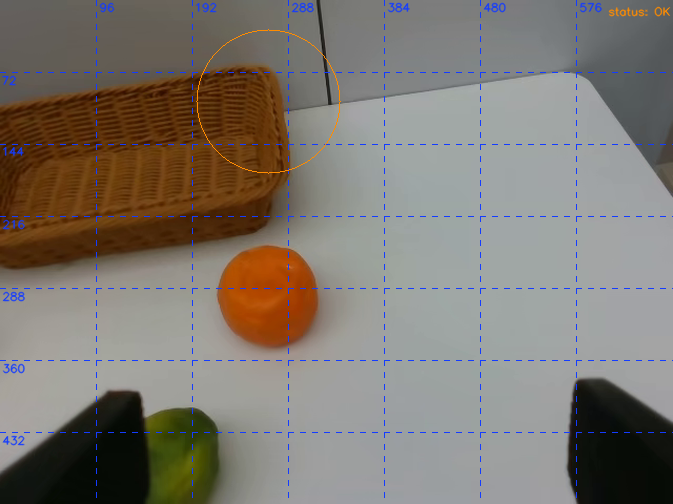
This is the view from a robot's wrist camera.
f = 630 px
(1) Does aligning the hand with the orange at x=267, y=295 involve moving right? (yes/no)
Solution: No.
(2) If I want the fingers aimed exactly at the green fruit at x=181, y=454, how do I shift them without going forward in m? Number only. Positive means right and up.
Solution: [-0.091, -0.169]
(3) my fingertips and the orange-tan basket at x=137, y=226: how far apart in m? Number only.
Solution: 0.427
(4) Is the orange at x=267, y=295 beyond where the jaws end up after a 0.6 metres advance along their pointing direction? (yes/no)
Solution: No.
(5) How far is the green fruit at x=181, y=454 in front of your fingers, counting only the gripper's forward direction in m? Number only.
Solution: 0.194
